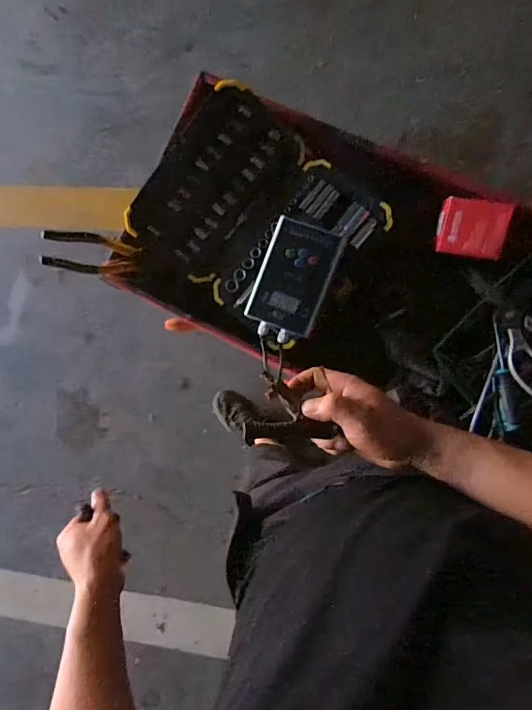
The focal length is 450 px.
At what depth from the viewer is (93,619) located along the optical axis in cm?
48.6

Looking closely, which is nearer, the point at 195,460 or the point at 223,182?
the point at 223,182

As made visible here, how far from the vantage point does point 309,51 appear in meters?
1.468

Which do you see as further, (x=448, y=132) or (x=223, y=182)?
(x=448, y=132)

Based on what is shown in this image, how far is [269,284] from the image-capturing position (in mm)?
615

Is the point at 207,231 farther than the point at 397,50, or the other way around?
the point at 397,50

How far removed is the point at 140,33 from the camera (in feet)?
4.967

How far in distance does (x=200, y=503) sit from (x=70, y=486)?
44.8cm

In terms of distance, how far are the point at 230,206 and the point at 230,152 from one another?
72 mm

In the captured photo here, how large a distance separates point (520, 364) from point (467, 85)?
101.3 centimetres

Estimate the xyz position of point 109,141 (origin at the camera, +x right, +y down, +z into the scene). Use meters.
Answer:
(-0.532, -0.726, 1.547)

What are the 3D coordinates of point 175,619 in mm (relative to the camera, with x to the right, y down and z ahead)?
(-274, 795, 1368)

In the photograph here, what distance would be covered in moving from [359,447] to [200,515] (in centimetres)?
113.7

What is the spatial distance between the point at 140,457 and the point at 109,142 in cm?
107.0

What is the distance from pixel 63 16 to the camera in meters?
1.548

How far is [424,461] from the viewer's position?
413 mm

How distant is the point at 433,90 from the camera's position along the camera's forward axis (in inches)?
51.85

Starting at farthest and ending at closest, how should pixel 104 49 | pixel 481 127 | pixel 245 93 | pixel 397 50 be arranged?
pixel 104 49 > pixel 397 50 > pixel 481 127 > pixel 245 93

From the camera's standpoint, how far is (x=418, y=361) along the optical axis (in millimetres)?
644

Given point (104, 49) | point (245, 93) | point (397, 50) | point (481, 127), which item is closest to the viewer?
point (245, 93)

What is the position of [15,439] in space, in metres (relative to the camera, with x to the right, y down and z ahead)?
(-0.866, 0.290, 1.568)

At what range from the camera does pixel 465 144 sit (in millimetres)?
1321

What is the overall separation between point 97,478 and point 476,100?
1588 mm
